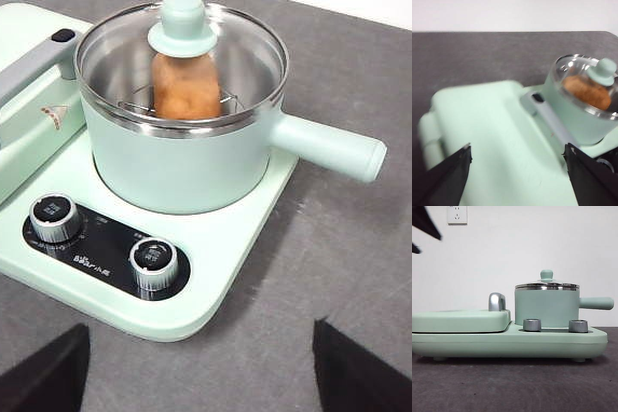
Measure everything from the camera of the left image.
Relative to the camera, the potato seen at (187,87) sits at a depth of 35.7 cm.
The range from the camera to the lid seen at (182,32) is 33.5 cm.
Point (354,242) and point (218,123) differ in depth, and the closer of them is point (218,123).
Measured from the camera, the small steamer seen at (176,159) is 34.0 cm away.
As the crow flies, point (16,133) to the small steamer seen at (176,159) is 13.7 cm.
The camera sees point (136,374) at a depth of 35.3 cm.
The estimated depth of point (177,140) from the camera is 32.7 cm.
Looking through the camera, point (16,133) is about 38.3 cm away.
